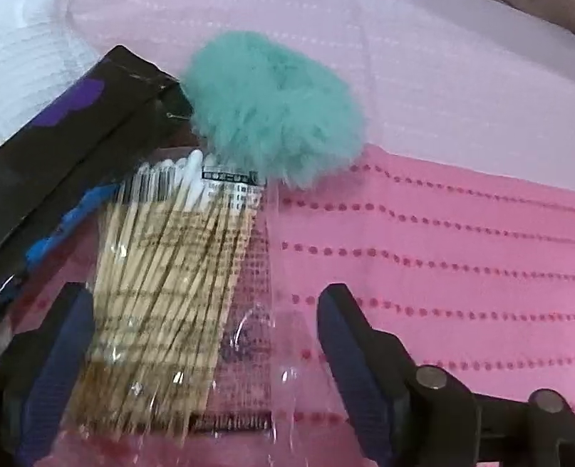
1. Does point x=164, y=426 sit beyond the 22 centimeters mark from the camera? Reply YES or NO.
NO
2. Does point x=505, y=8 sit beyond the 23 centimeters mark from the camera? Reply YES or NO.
YES
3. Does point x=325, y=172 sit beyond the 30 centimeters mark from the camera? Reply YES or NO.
NO
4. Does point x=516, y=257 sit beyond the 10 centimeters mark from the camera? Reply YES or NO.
YES
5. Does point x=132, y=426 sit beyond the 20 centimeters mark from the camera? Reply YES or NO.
NO
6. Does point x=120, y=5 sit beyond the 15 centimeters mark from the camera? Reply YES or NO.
YES
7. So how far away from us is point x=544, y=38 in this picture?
around 30.1 centimeters
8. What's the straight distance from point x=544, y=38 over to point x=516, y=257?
around 24.4 centimeters
